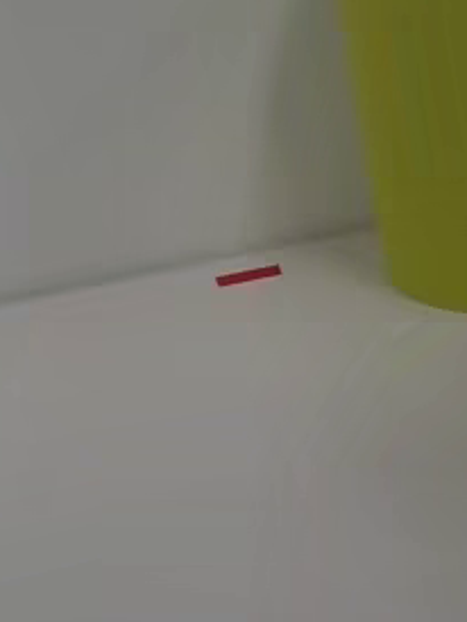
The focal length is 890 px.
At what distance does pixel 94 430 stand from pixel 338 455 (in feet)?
0.47

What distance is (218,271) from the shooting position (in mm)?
661

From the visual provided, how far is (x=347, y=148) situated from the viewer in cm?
64.7

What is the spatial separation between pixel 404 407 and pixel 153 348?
179mm

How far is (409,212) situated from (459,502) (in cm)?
20.8

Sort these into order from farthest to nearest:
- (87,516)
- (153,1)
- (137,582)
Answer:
(153,1)
(87,516)
(137,582)

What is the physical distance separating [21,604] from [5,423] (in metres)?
0.17

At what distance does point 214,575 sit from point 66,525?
0.291ft

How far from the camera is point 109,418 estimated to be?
50.3cm

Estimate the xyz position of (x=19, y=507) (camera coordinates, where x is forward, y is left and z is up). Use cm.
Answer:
(43.9, 10.8, -9.9)

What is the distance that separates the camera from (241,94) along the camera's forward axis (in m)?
0.63

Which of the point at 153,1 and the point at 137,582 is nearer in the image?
the point at 137,582

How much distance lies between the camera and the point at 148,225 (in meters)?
0.66

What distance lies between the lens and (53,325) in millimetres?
631

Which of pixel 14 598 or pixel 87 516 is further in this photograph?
pixel 87 516

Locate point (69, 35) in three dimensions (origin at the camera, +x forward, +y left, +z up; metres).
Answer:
(0.604, 0.105, 0.172)

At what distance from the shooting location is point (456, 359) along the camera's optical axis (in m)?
0.49

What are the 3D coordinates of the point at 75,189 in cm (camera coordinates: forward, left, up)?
(64.8, 11.1, 8.3)

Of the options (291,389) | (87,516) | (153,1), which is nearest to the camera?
(87,516)

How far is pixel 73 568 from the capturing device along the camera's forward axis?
0.39 metres

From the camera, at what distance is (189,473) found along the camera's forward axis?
0.44m

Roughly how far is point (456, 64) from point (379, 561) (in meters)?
0.26

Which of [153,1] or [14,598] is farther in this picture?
[153,1]
